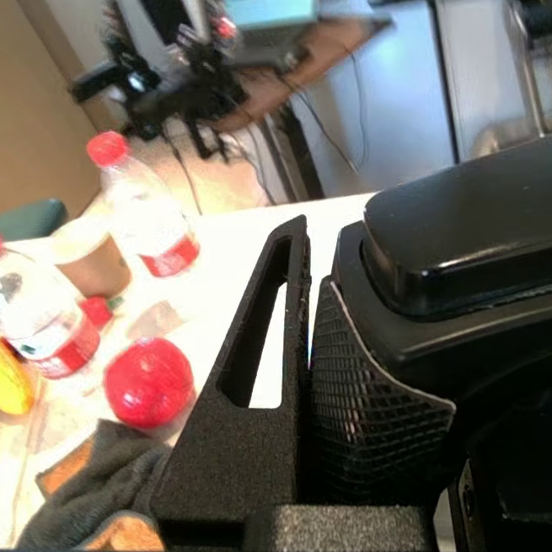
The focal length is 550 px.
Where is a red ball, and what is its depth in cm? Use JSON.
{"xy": [150, 376], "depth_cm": 47.2}
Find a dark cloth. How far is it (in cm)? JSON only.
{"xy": [109, 487], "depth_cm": 43.6}
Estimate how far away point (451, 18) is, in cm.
165.2
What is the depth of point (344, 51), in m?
1.248
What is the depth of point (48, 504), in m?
0.416
